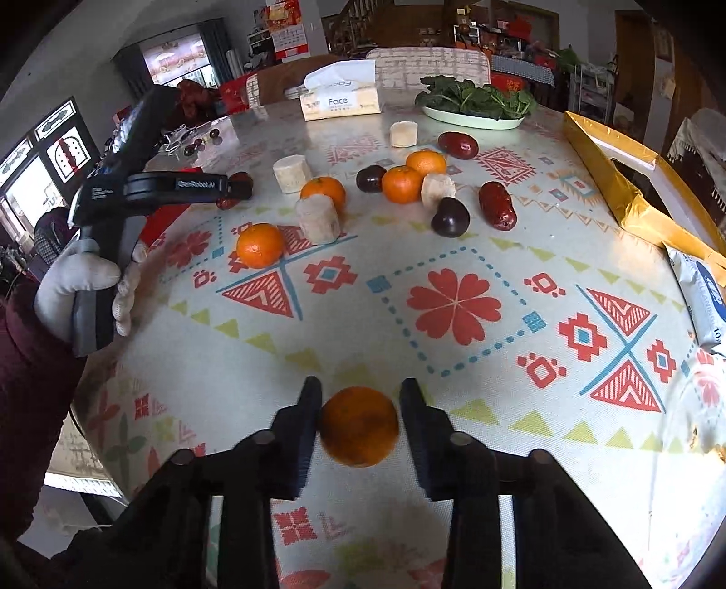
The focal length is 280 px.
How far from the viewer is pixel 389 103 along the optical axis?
0.43m

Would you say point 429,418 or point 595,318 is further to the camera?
point 595,318

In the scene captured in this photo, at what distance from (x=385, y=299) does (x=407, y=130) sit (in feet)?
0.76

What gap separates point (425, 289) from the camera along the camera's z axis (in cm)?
16.3

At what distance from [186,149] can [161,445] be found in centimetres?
63.7

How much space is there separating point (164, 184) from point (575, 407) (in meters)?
0.28

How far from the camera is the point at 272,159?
327 millimetres

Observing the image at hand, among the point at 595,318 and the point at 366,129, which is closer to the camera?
the point at 595,318

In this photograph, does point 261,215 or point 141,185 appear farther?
point 261,215

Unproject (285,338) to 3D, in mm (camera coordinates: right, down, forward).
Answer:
(-43, 15, 158)

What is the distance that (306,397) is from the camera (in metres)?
0.10

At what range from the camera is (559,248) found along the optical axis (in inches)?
6.51

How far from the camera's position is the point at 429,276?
16.8cm

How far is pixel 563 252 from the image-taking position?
0.16 metres

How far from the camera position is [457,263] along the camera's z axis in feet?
0.56

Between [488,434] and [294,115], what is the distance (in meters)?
0.64

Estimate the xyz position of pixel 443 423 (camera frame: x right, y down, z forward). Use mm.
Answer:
(28, 36, 83)

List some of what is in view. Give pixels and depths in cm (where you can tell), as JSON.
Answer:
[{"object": "white wipes packet", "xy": [703, 299]}, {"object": "gold box", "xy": [626, 181]}, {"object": "orange mandarin", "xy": [360, 426], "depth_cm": 9.4}]
